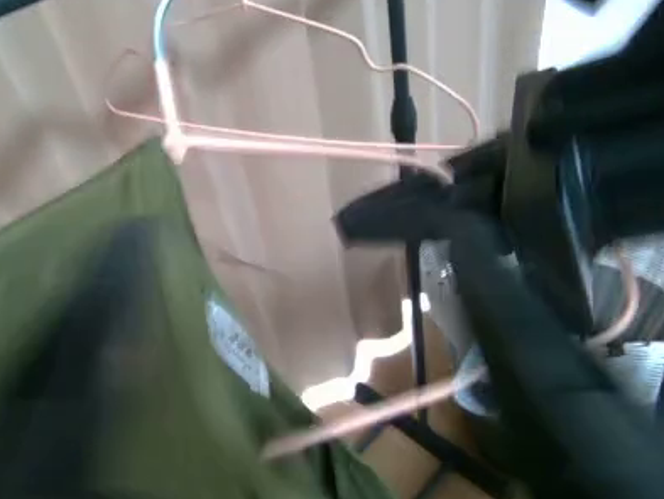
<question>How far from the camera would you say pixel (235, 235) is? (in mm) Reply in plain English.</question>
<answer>That's 875 millimetres.</answer>
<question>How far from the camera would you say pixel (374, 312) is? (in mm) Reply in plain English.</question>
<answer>That's 1268 millimetres.</answer>
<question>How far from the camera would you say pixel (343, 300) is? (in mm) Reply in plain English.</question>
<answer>That's 1165 millimetres.</answer>
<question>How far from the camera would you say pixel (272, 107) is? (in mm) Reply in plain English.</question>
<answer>That's 821 millimetres.</answer>
